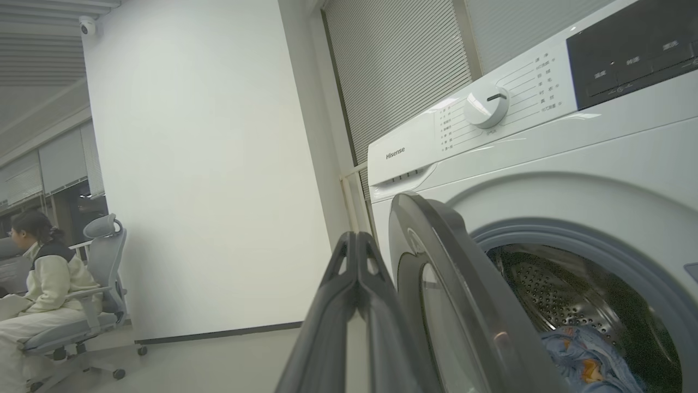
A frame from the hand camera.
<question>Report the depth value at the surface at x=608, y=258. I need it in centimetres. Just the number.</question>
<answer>27.0</answer>
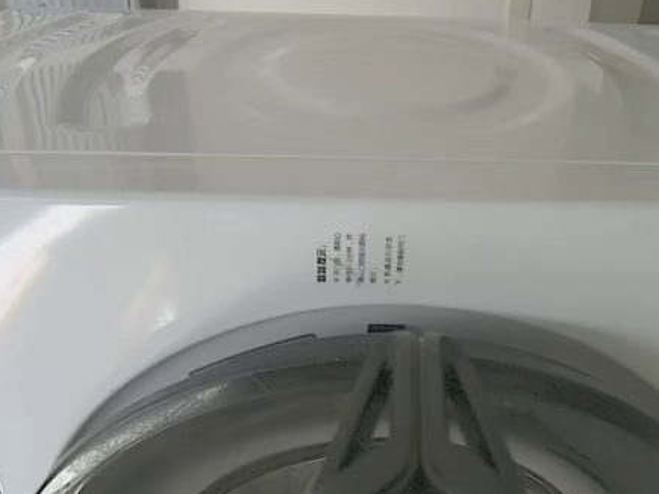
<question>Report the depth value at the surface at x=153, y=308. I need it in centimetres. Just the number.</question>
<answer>33.9</answer>
